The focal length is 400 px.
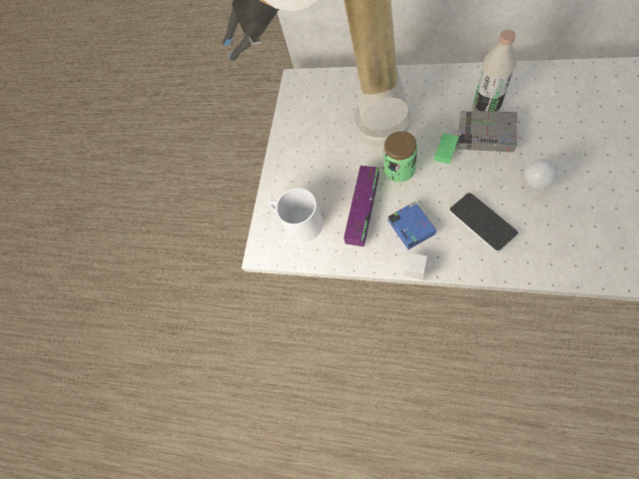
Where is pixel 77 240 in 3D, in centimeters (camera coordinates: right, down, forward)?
(-131.4, 0.8, 218.7)

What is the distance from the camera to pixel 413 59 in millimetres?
1228

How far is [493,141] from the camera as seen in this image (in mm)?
947

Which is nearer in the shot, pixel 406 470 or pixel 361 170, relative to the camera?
pixel 361 170

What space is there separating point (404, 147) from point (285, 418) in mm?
1259

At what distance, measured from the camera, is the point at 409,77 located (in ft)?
3.60

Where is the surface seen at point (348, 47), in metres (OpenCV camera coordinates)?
(0.089, -0.581, 1.218)

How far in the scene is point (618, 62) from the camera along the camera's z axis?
1.00 m

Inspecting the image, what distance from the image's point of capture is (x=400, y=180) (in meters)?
0.96

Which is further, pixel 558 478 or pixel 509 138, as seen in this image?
pixel 558 478

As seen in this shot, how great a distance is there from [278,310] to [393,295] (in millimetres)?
527

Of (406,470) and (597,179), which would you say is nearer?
(597,179)

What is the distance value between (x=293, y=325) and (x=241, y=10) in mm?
1373

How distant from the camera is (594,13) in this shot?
40.22 inches

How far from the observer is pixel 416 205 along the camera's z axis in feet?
3.01

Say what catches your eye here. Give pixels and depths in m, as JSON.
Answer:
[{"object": "box", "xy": [411, 226], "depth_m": 0.900}, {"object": "block", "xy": [414, 265], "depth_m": 0.849}, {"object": "jar", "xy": [399, 156], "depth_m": 0.880}, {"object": "mug", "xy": [297, 212], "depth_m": 0.990}]

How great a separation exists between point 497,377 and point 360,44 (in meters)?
1.37

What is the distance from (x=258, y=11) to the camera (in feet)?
2.12
